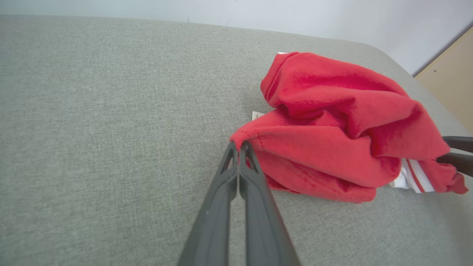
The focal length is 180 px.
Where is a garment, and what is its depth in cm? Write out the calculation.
Location: (345, 125)
Endpoints: (342, 200), (366, 68)
Apparent size = sqrt((366 - 342)^2 + (200 - 68)^2) = 134 px
Actual size ≈ 11.3 cm
Distance = focal length * actual size / apparent size = 180 * 11.3 / 134 = 15.2 cm
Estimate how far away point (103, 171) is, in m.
0.123
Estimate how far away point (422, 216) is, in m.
0.189
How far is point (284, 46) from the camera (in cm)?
32.5
